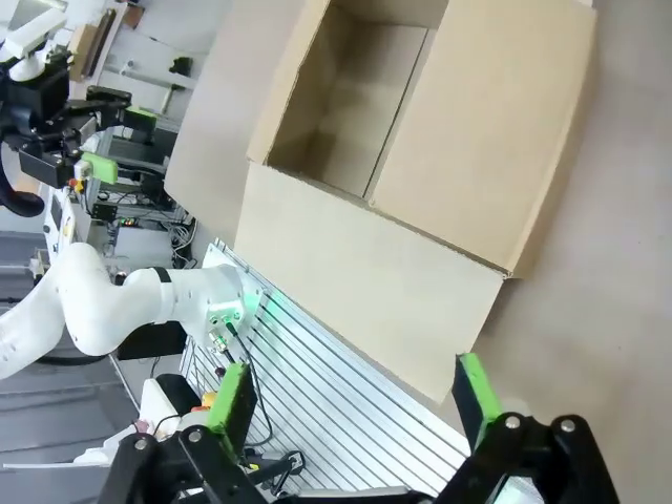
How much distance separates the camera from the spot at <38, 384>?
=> ~276.1 cm
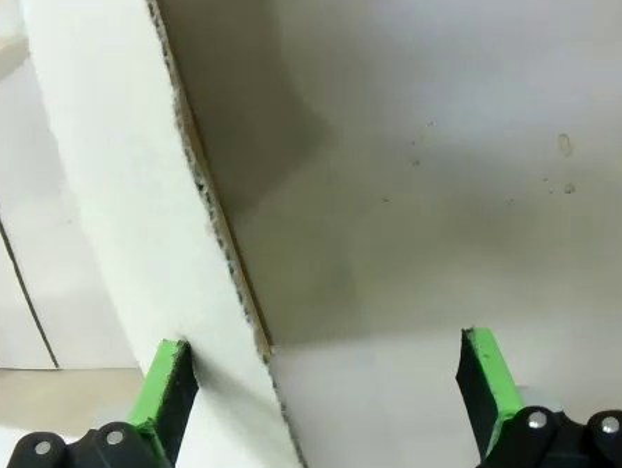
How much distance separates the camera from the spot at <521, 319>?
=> ~26.0 cm
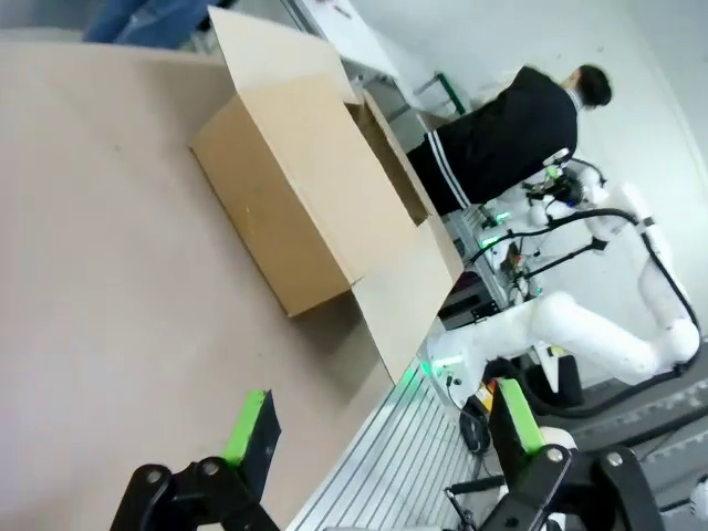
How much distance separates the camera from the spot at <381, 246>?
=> ~50.2 cm
